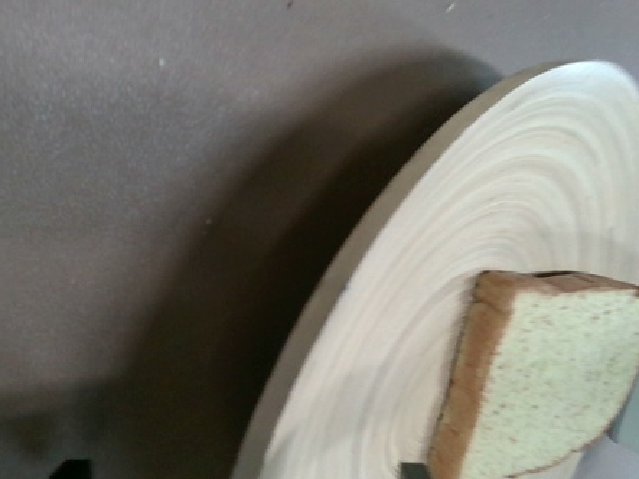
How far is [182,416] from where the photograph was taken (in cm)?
16.3

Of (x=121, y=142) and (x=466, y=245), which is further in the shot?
(x=466, y=245)

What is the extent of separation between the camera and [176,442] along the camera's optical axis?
0.539ft

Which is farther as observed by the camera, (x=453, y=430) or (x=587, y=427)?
(x=587, y=427)

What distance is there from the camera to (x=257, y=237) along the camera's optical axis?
16.7 centimetres

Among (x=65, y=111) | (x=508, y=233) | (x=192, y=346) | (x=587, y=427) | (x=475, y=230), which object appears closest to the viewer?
(x=65, y=111)

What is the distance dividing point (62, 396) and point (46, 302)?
2.6 cm

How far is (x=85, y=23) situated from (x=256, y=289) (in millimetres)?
86

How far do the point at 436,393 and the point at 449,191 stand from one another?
0.100 metres

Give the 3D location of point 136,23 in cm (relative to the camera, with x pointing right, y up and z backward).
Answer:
(-4.1, 4.8, -12.7)

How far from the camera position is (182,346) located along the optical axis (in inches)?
6.18

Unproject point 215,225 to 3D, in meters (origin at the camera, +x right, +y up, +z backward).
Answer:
(-0.029, 0.004, -0.155)

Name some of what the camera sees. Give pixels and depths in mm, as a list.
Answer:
- toast (543, 383): 271 mm

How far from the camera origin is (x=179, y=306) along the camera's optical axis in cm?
15.3

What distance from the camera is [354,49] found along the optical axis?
0.177 m

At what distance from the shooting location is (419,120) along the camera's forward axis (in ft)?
0.686

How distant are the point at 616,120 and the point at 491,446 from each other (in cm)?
15.5

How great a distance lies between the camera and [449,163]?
17.7 cm
